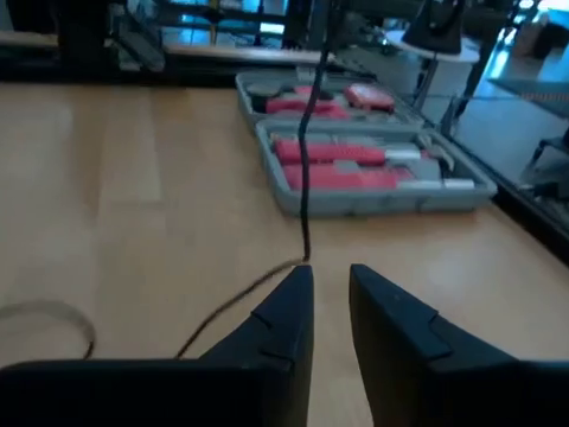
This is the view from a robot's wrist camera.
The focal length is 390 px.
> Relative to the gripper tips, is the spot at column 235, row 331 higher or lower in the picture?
lower
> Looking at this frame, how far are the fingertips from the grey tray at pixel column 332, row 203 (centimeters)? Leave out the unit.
18.9
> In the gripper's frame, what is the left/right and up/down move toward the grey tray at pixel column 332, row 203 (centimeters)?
right: 1.8, then down: 4.0
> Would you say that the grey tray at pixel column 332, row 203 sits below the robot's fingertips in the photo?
no
